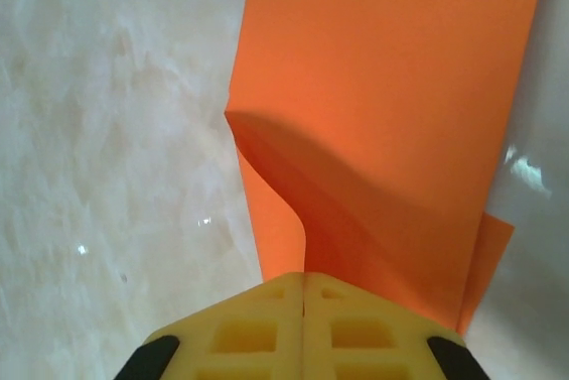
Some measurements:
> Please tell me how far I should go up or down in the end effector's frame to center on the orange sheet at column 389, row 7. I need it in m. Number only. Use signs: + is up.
0.059
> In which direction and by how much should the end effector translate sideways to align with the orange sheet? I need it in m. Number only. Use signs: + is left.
-0.023
